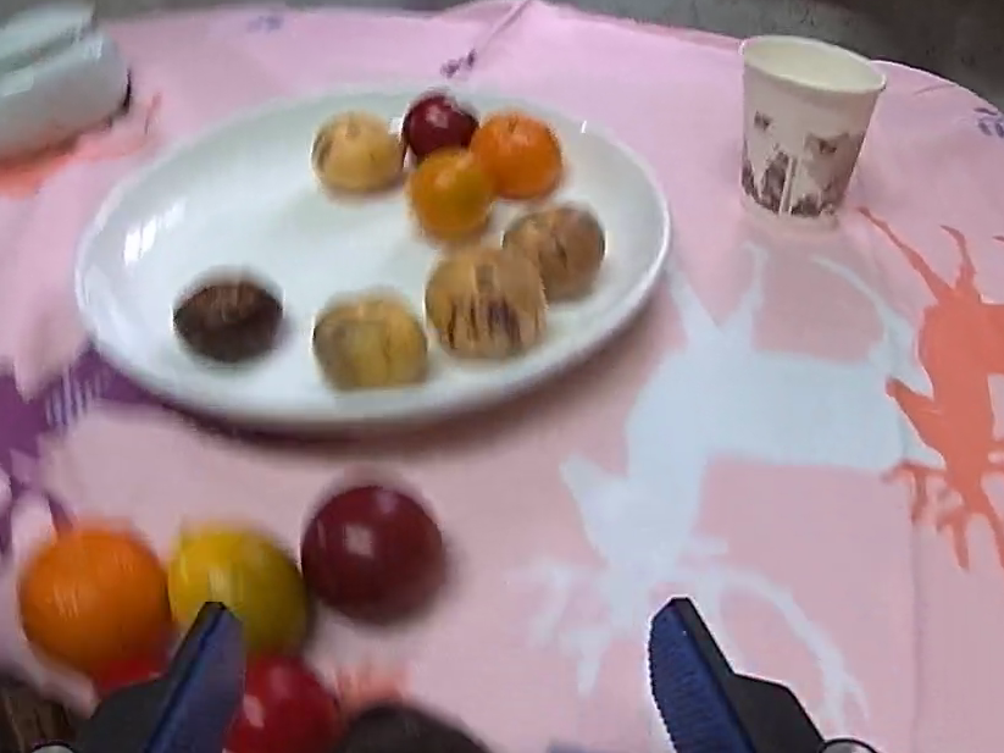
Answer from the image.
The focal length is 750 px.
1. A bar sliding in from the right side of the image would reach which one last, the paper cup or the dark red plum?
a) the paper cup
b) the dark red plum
b) the dark red plum
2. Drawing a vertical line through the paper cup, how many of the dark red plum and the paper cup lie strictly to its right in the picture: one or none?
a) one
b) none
b) none
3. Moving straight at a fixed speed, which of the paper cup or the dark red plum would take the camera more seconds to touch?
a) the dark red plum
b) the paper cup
b) the paper cup
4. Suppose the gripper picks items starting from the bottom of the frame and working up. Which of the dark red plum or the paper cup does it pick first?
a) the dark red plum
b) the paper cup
a) the dark red plum
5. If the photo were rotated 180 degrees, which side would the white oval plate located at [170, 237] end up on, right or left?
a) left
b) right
b) right
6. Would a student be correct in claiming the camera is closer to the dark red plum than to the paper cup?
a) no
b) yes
b) yes
